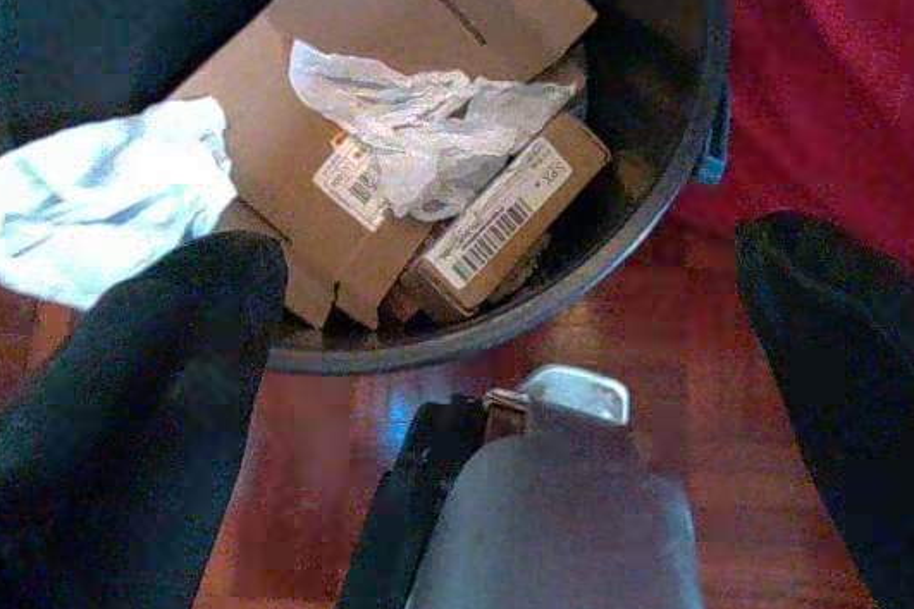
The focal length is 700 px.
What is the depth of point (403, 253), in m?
0.403
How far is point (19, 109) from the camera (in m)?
0.283
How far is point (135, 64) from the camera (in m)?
0.360
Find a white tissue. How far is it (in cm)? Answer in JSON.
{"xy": [436, 159], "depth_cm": 40.7}
